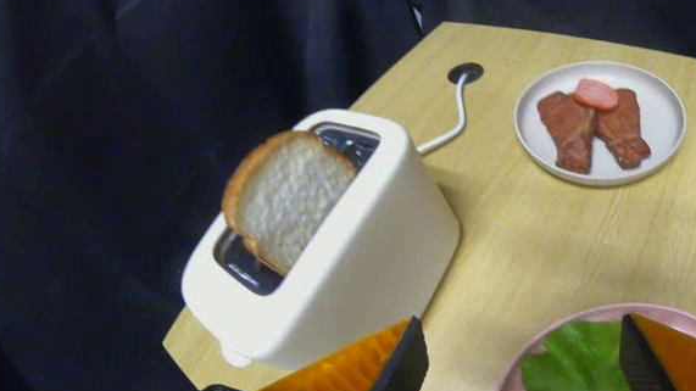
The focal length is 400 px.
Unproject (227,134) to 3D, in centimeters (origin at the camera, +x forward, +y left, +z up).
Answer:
(86.9, 28.2, 14.2)

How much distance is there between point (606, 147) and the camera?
36.5cm

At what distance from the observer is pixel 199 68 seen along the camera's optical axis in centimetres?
76.9

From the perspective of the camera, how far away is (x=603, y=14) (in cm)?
54.0

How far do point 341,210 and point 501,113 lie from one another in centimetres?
32.3

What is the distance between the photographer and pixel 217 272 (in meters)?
0.279

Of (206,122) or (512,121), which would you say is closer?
(512,121)

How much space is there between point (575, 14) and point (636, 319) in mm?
735

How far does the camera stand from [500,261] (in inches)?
14.21

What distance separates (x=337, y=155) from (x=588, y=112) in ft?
0.969

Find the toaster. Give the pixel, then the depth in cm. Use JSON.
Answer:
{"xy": [341, 256], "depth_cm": 24.7}

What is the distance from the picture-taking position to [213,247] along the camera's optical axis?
296mm

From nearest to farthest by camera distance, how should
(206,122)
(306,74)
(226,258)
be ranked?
(226,258) → (206,122) → (306,74)

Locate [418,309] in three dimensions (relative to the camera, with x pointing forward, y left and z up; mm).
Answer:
(347, -57, -118)

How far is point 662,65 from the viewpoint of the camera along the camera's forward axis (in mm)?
404

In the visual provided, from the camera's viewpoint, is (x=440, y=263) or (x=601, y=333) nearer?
(x=601, y=333)

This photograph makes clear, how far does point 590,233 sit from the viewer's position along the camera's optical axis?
12.90 inches

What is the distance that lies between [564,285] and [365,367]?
0.275 meters

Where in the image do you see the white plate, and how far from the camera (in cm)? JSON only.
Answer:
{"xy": [664, 122], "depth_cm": 33.8}
